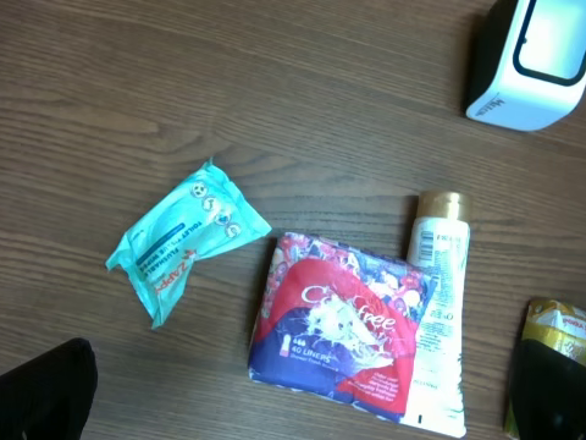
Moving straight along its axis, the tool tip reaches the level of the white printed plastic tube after 23.2cm.
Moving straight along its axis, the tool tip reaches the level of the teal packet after 22.5cm.
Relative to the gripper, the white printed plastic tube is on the right.
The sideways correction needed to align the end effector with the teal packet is 7.6cm to the left.
